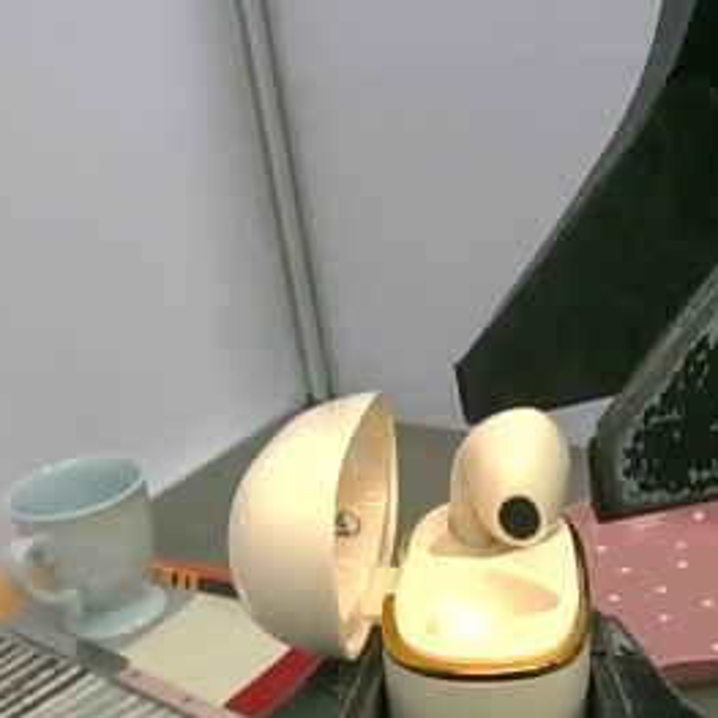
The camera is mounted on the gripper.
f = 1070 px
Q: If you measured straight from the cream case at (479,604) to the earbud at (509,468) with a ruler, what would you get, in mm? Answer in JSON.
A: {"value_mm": 21}
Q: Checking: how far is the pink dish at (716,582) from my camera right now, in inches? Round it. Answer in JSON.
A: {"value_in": 26}
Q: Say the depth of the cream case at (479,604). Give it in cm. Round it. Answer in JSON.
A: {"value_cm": 12}
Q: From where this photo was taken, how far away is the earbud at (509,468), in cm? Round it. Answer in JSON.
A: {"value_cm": 13}
